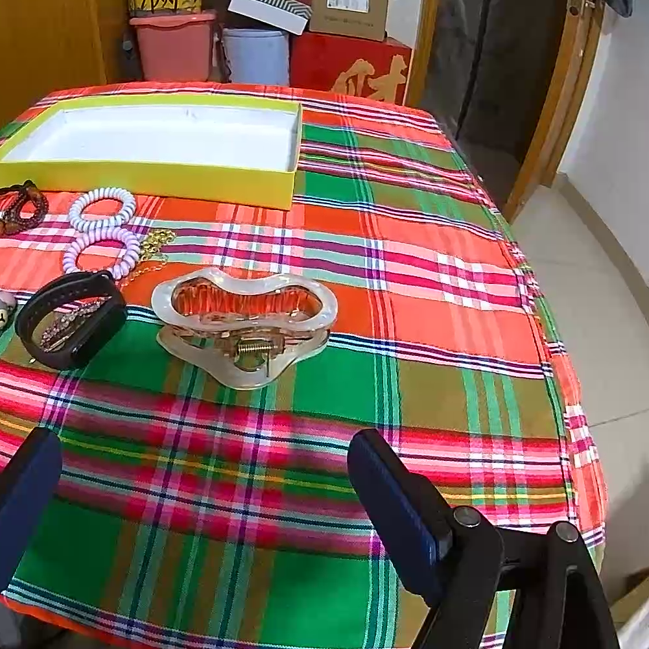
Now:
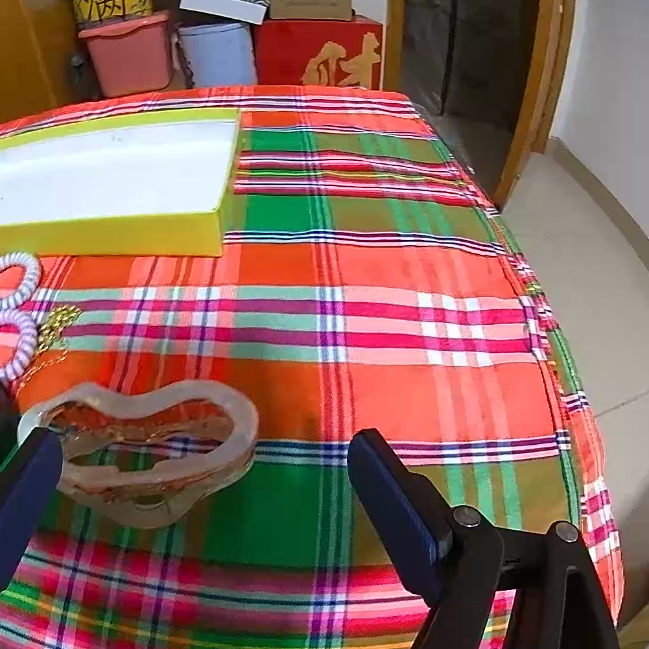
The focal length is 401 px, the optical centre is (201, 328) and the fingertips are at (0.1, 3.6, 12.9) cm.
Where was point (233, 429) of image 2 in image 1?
[321, 308]
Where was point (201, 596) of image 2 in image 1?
[292, 441]
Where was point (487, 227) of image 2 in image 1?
[491, 219]
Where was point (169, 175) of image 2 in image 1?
[240, 147]
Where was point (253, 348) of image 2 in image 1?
[318, 273]
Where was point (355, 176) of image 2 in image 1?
[389, 169]
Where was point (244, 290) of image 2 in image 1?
[309, 233]
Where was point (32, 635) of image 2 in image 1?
[137, 484]
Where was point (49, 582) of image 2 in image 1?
[156, 435]
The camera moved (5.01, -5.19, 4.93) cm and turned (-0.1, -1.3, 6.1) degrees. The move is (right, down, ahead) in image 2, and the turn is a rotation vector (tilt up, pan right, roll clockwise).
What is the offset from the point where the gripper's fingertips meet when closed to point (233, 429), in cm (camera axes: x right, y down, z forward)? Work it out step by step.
Match in image 1: (321, 308)
Lens distortion: small
Corrected for the turn = (321, 308) rotated by (0.1, 1.3, -6.1) degrees = (328, 294)
Disparity in y = 294 - 429 = -135 px
Pixels from centre = 294 - 328 = -34 px
Depth = (focal length · move down - pixels from centre · move ahead) / disparity = (401 · (-5.19) - (-34) · 4.93) / (-135) = (-2081.19 - (-167.62)) / (-135) = -1913.57 / (-135) = 14.2 cm
Right of the camera = (x - centre x) · depth / focal length = (233 - 201) · 14.2 / 401 = 1.1 cm
Down from the camera = (y - centre y) · depth / focal length = (429 - 328) · 14.2 / 401 = 3.6 cm
Offset = (right, down, depth) - fingertips = (1.1, 3.6, 14.2) - (0.1, 3.6, 12.9) = (1.0, 0.0, 1.3) cm
If I closed now, would that point be between the fingertips? maybe
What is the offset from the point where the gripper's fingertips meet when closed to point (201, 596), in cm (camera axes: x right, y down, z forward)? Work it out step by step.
Match in image 1: (292, 441)
Lens distortion: too large to triangulate
Estimated depth ≈ 12.3 cm
Right of the camera ≈ 0.0 cm
Down from the camera ≈ 9.8 cm
Offset = (right, down, depth) - fingertips = (0.0, 9.8, 12.3) - (0.1, 3.6, 12.9) = (-0.1, 6.2, -0.6) cm
If I closed now, would that point be between the fingertips? no
